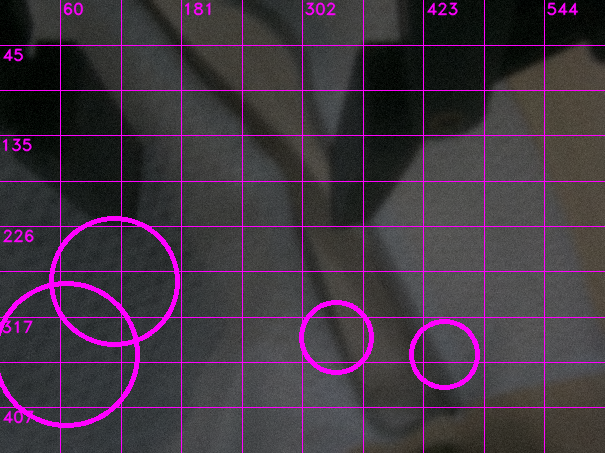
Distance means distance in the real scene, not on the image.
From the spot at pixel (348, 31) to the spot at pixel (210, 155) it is 0.06 meters.
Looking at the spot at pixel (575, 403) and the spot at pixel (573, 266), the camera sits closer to the spot at pixel (573, 266).
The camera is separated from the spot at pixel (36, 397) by 0.12 meters.
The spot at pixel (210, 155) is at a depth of 0.15 meters.
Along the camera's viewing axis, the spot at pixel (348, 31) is 0.14 meters out.
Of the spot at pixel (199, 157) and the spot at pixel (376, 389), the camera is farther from the spot at pixel (376, 389).
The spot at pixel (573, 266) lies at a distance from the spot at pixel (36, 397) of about 0.20 meters.
